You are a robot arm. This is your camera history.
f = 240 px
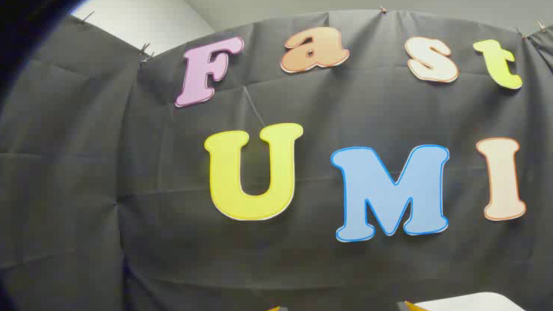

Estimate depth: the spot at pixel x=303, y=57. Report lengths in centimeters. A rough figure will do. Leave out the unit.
73
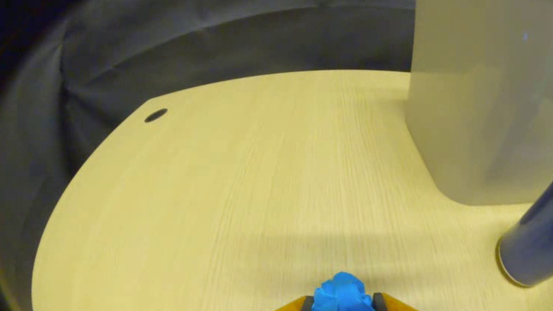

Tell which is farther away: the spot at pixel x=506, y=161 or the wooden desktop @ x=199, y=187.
wooden desktop @ x=199, y=187
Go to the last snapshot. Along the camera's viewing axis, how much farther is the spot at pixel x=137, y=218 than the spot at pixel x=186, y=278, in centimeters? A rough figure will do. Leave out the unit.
8
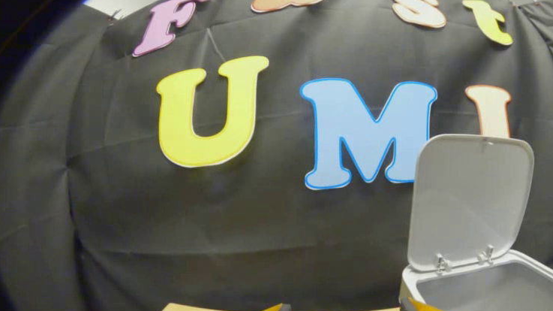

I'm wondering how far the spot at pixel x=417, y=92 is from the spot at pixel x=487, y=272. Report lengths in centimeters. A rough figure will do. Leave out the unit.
57
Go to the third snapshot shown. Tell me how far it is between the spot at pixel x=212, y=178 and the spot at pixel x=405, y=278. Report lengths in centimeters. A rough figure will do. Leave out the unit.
54
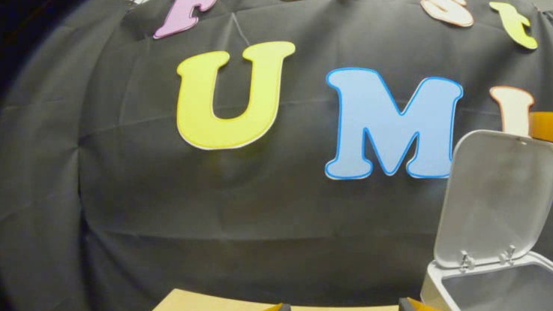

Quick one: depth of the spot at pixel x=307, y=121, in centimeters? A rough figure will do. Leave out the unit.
61
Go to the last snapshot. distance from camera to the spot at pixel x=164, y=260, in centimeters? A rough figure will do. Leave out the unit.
68
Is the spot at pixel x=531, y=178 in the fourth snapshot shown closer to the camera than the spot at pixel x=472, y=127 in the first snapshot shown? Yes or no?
yes
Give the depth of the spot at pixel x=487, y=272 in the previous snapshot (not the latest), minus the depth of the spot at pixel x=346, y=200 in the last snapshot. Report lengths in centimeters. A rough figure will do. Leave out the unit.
-37
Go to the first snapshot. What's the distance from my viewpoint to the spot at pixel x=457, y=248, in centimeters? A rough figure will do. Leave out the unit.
46
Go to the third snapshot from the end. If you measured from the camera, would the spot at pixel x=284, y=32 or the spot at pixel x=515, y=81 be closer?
spot at pixel x=515, y=81
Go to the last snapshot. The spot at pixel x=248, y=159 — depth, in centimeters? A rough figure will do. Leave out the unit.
63
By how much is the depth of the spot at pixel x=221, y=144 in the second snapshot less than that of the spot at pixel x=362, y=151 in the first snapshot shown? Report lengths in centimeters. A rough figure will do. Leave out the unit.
26
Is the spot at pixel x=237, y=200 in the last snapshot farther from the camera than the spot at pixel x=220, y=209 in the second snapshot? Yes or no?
yes
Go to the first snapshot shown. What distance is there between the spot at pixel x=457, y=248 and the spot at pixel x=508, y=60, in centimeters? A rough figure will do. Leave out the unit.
81
